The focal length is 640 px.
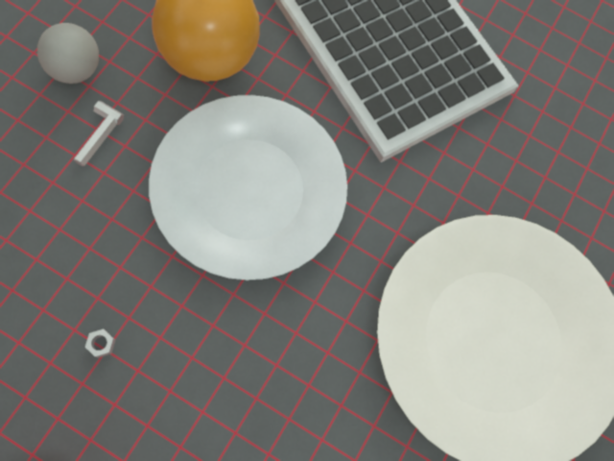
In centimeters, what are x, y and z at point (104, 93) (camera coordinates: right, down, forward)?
(-15.5, -10.4, 48.9)

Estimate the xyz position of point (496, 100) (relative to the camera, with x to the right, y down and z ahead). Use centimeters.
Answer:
(15.2, -10.4, 51.3)

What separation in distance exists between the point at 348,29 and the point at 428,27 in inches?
2.55

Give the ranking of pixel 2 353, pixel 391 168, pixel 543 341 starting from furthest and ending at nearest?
pixel 391 168 → pixel 543 341 → pixel 2 353

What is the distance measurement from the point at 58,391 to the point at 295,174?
22.2 cm

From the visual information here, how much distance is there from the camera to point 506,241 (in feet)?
1.53

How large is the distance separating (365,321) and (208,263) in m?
0.12

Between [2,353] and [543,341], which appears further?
[543,341]

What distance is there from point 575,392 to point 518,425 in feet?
0.16

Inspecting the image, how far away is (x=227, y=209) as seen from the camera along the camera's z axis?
0.47m

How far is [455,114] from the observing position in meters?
0.49

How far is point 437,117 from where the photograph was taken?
19.41 inches

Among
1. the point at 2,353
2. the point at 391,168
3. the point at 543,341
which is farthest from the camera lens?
the point at 391,168

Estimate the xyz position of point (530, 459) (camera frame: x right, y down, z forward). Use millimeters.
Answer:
(145, 149, 417)

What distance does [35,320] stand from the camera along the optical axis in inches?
17.09

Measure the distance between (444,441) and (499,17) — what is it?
1.147ft

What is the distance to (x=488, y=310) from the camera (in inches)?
18.14

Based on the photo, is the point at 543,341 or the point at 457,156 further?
the point at 457,156

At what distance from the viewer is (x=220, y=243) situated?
17.83 inches

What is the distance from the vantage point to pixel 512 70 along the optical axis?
528 mm

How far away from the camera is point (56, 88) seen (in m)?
0.49

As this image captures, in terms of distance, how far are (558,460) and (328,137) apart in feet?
0.89
